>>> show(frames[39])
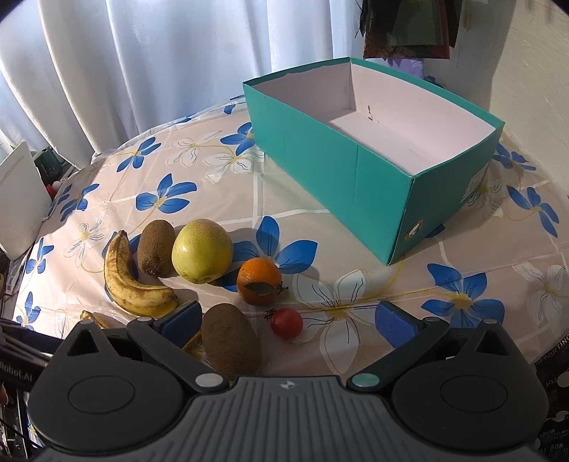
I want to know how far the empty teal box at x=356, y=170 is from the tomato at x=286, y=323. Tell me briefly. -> I get 14 cm.
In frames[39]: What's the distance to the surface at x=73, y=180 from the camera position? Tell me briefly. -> Approximately 47 cm.
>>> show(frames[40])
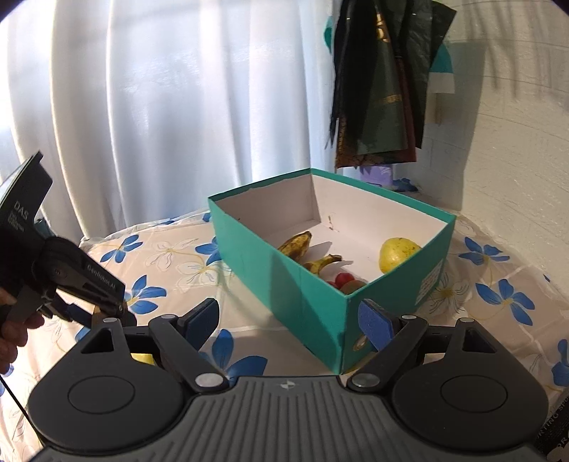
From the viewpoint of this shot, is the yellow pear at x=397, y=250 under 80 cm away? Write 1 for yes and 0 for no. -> 1
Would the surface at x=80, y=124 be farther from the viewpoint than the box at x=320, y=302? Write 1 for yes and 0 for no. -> 1
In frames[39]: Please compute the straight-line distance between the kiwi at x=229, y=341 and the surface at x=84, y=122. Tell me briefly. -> Around 61 cm.
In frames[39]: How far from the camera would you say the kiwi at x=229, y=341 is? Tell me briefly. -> That's 19 cm.
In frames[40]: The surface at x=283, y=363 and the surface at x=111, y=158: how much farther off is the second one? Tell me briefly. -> About 26 cm.
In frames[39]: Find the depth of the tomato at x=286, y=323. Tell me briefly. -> Around 21 cm.
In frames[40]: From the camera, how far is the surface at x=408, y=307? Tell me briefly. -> 27 cm or so.
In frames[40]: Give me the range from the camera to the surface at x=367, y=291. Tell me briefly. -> Approximately 19 cm.
